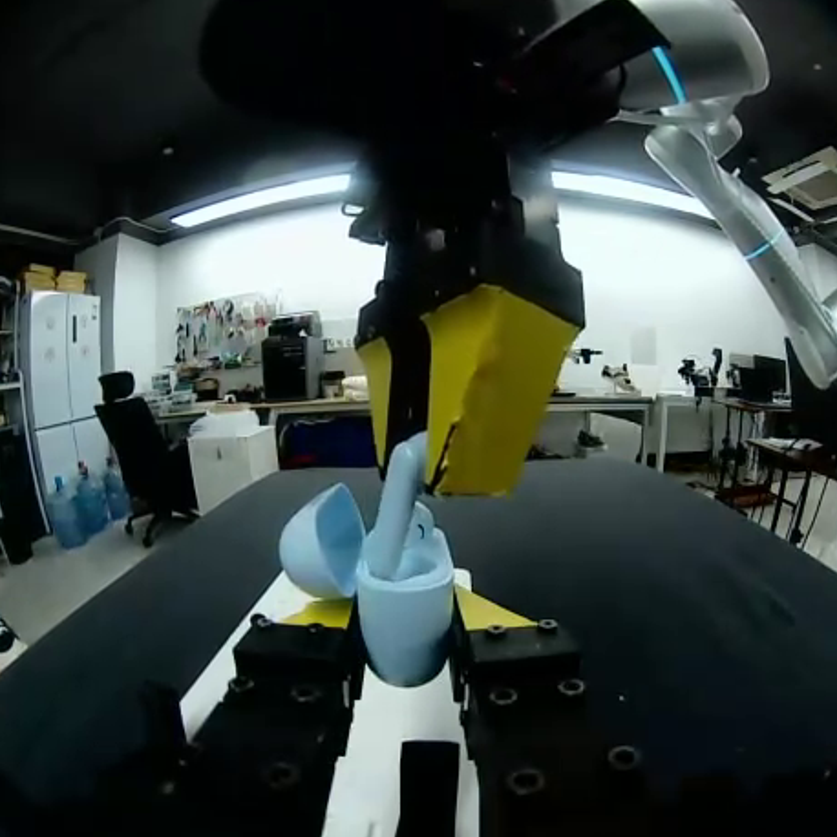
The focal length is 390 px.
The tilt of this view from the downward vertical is 83°.
